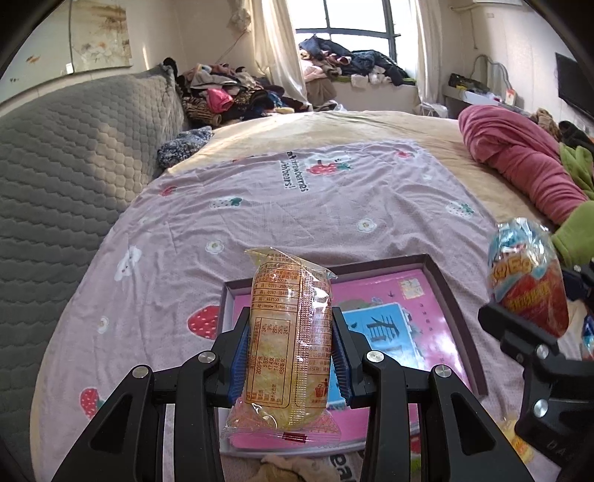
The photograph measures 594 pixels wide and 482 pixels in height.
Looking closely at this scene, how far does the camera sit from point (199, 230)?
438 millimetres

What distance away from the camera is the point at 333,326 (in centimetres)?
10.4

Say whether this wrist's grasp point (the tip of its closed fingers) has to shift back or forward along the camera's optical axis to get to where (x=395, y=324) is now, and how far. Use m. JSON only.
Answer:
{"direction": "forward", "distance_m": 0.135}

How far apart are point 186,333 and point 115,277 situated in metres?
0.243

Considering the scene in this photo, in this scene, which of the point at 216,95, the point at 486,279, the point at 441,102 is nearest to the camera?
the point at 486,279

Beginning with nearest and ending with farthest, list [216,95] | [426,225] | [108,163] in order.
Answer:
[426,225] → [108,163] → [216,95]

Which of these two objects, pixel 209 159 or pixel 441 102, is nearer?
pixel 209 159

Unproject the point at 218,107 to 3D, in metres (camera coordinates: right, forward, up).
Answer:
(-0.482, 1.198, 0.944)

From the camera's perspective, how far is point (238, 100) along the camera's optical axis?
131.1 cm

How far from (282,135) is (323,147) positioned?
28.6cm

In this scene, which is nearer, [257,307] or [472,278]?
[257,307]

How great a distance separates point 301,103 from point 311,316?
2.076 meters

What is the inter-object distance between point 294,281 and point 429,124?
1.352 metres

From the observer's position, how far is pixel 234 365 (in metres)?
0.075

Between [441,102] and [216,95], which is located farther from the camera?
[441,102]

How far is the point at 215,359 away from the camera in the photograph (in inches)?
2.91

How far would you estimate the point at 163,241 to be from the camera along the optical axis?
1.430 feet

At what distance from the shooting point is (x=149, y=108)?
81.1 centimetres

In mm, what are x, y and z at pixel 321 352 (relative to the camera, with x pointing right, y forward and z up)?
(12, 95, -44)

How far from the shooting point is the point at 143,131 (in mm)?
775

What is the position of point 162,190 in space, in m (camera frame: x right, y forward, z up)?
(-0.410, 0.615, 0.199)

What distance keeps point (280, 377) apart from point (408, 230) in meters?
0.364

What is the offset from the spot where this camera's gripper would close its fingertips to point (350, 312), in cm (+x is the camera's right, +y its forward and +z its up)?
(7.5, 15.7, -4.2)

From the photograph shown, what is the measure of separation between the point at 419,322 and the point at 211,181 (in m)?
0.601

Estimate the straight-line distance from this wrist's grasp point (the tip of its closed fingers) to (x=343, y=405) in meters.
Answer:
0.161

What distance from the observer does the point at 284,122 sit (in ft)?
3.576

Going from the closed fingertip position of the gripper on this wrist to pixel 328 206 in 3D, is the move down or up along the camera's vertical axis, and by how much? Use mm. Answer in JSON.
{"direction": "up", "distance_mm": 128}
